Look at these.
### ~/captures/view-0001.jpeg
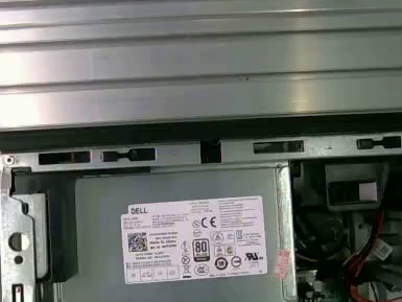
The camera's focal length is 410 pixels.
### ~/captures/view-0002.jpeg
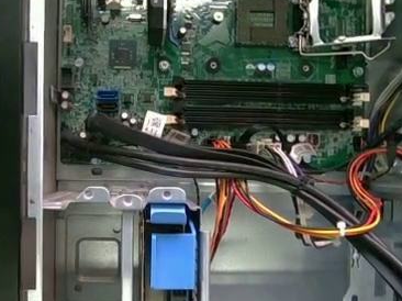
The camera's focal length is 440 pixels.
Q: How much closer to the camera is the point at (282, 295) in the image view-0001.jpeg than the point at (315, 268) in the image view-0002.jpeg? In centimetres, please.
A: 15.1
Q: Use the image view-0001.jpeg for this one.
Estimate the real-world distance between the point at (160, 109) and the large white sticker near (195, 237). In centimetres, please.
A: 19.0
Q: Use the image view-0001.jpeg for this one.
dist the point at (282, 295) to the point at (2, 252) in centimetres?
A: 14.8
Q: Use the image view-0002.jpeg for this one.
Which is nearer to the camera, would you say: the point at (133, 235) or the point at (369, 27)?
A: point at (133, 235)
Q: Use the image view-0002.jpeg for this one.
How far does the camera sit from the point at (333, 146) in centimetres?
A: 36.0
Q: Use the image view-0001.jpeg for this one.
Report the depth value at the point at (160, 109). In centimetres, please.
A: 38.7
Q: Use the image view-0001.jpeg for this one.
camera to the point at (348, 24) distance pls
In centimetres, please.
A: 41.5
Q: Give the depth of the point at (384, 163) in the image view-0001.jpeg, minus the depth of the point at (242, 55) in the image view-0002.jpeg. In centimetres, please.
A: -11.6
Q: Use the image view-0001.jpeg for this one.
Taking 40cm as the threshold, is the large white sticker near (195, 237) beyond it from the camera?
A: Nope.
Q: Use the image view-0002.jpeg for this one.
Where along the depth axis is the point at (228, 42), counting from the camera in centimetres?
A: 35.2
